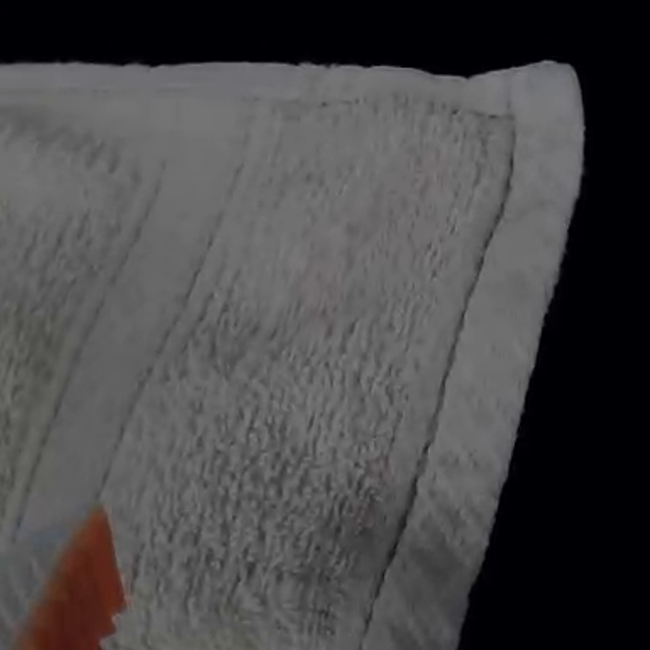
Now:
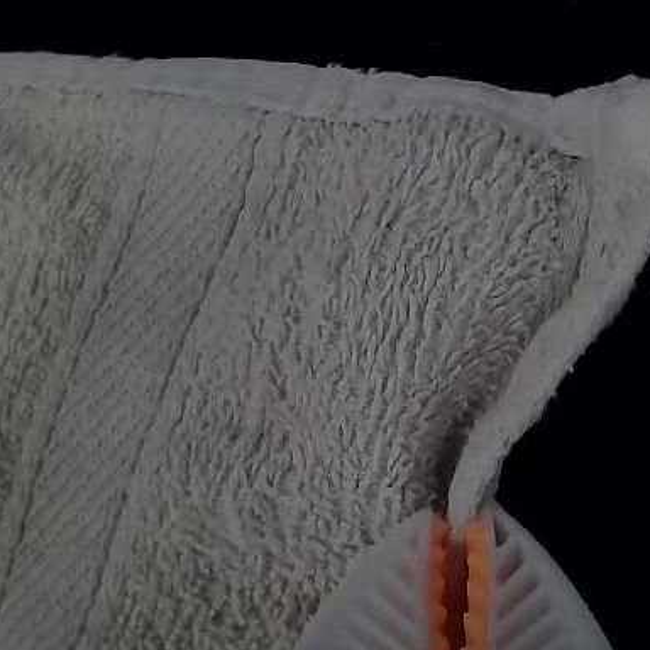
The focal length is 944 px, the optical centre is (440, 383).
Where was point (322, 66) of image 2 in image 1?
[297, 65]
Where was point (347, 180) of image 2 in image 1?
[315, 144]
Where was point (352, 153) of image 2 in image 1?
[324, 125]
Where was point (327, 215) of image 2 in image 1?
[308, 172]
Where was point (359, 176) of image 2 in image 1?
[324, 141]
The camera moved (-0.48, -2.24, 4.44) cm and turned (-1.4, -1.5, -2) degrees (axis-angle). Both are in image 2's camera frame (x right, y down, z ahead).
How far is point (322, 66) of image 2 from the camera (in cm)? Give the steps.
Same point in image 1: (297, 65)
Lens distortion: too large to triangulate
Estimated depth ≈ 13.9 cm
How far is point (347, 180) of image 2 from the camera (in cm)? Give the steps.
Same point in image 1: (315, 144)
Lens distortion: too large to triangulate
Estimated depth ≈ 13.3 cm
